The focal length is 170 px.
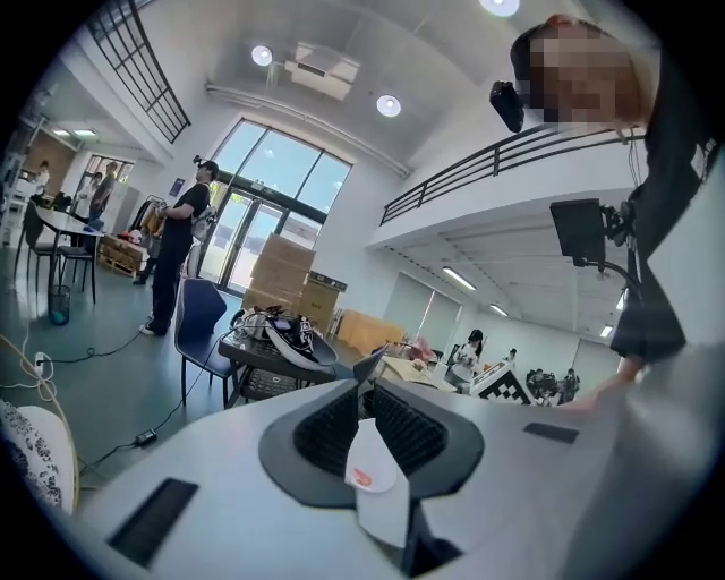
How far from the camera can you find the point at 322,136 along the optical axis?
11.028ft

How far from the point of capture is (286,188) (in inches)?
139.49

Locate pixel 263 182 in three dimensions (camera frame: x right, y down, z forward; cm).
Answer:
(-243.6, -263.4, 334.1)

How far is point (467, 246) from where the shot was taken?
263.9cm

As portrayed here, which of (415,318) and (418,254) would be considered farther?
(415,318)

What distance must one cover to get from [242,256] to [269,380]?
3555 mm

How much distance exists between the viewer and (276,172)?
3409 millimetres

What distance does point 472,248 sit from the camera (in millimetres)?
2620

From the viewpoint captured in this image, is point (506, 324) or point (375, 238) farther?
point (506, 324)

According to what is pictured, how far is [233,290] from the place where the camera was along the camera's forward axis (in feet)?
11.224

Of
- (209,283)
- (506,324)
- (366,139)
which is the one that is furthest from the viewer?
(506,324)

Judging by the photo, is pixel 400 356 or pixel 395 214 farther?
pixel 400 356

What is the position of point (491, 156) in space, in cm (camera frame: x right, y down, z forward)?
(165.5, -178.8, 159.0)

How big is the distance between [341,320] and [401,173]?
4.070m

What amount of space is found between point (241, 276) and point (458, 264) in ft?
16.014

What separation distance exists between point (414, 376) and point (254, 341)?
1.559 meters

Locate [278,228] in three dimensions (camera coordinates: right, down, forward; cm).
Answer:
(-204.3, -151.5, 363.8)

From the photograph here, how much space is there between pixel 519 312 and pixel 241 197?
26.768 feet

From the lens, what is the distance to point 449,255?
3160 mm

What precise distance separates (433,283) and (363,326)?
102.70 inches

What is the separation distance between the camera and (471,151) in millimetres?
2048

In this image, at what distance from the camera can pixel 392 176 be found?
4147 millimetres

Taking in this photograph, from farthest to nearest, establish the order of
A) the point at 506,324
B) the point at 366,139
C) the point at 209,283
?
the point at 506,324
the point at 366,139
the point at 209,283
